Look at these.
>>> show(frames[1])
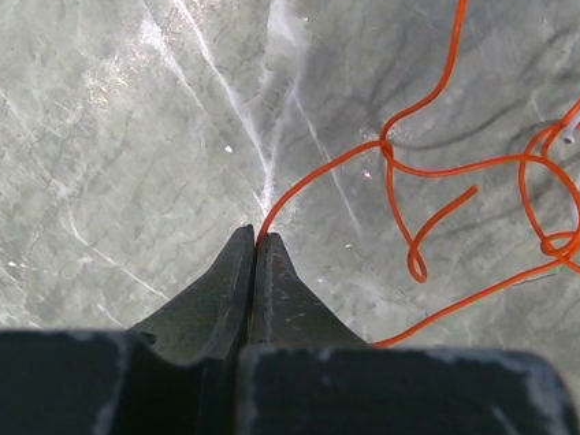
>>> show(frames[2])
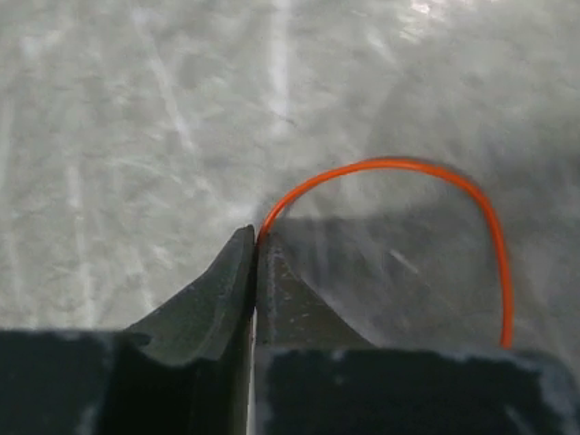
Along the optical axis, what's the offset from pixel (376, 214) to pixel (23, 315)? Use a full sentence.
Measured from the camera, pixel (23, 315) sits behind pixel (376, 214) by 120 mm.
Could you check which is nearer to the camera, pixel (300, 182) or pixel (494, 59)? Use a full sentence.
In the depth comparison of pixel (300, 182) and pixel (494, 59), the closer one is pixel (494, 59).
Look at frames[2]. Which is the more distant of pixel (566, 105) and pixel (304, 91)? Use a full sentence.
Of pixel (566, 105) and pixel (304, 91), the more distant from the viewpoint is pixel (304, 91).
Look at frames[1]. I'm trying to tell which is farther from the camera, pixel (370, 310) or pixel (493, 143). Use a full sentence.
Of pixel (370, 310) and pixel (493, 143), the more distant from the viewpoint is pixel (370, 310).
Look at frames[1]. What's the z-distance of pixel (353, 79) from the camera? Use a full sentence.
The distance between the lens and pixel (353, 79) is 178 mm.
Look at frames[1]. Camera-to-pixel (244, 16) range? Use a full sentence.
Pixel (244, 16) has a depth from the camera of 170 mm.
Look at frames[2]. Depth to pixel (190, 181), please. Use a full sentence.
Seen from the camera, pixel (190, 181) lies at a depth of 163 mm.
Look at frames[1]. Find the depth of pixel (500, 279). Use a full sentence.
Pixel (500, 279) has a depth from the camera of 209 mm.
